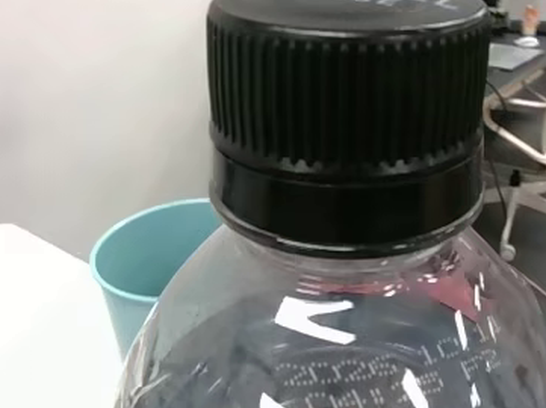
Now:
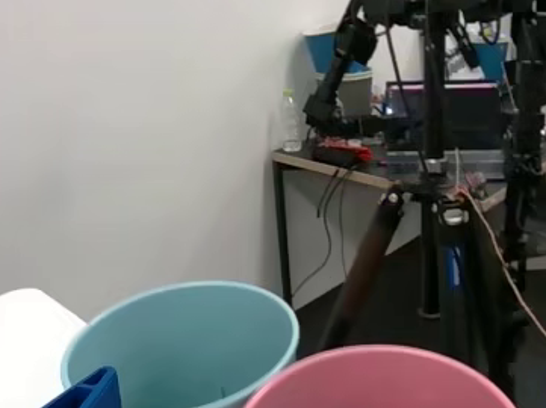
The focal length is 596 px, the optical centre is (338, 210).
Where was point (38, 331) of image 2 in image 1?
[21, 262]
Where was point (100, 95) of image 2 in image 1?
[47, 36]
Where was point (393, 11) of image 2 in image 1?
out of view
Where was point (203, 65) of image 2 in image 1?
[150, 6]
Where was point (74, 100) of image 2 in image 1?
[22, 41]
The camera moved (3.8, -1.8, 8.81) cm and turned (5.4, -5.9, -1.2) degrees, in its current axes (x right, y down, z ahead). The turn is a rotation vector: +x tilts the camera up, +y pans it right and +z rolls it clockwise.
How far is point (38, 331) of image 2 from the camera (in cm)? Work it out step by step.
In image 1: (21, 262)
Lens distortion: small
Corrected for the turn = (21, 262) rotated by (-5.4, 5.9, 1.2) degrees = (91, 310)
Shift in x = 91 - 38 = 53 px
Pixels from centre = 91 - 338 = -247 px
Depth = (focal length * move right - pixels from centre * move ahead) / shift = (596 * 3.8 - (-247) * 8.81) / 53 = (2264.8 - (-2176.07)) / 53 = 4440.87 / 53 = 83.8 cm
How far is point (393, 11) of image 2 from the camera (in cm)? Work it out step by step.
In image 1: out of view, so can't triangulate
Depth ~ 84.1 cm
